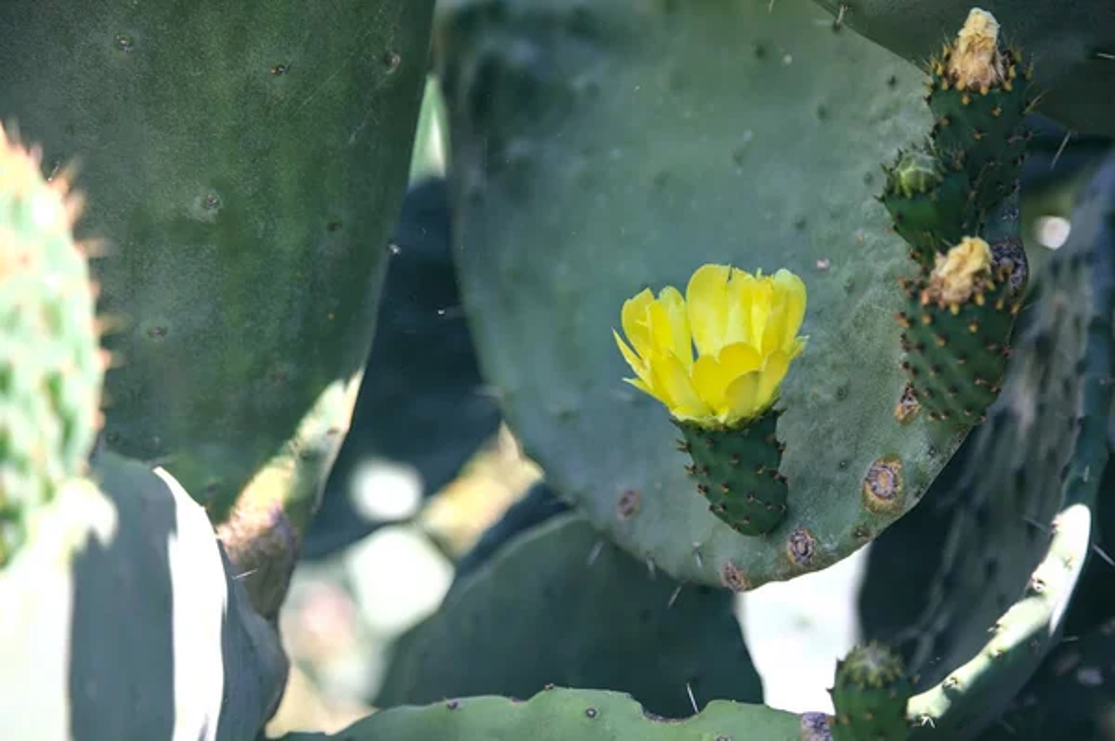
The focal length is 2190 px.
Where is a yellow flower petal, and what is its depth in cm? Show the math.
Position in the image: (708, 307)
Endpoints: (707, 353), (710, 266)
Apparent size = √((710 - 707)² + (353 - 266)²) = 87 px
Physical size ≈ 3.0 cm
Distance from the camera = focal length · physical size / apparent size = 2190 · 3.0 / 87 = 75.5 cm
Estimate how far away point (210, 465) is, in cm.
83.5
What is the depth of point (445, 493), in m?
1.046
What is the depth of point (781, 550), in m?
0.769
